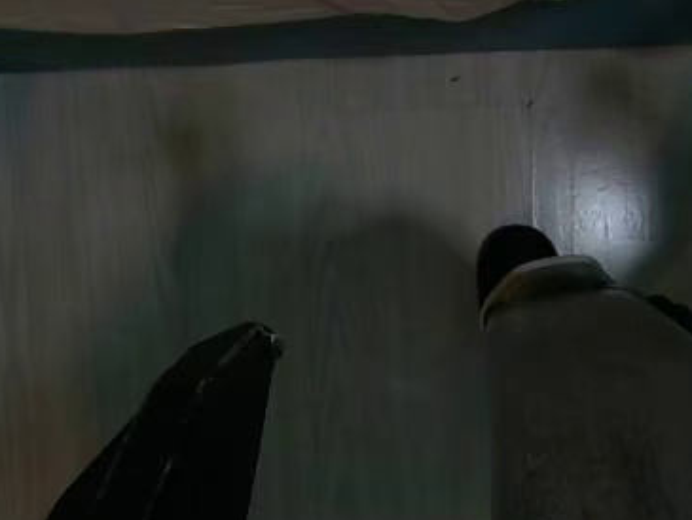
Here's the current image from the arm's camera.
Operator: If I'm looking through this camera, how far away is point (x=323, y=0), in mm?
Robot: about 423 mm
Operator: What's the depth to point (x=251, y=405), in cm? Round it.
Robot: about 10 cm
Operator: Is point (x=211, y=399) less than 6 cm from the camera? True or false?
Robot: false
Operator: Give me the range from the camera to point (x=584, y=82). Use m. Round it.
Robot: about 0.58 m
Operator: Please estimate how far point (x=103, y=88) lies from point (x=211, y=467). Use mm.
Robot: about 590 mm
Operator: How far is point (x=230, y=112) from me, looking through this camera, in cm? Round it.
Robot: about 62 cm
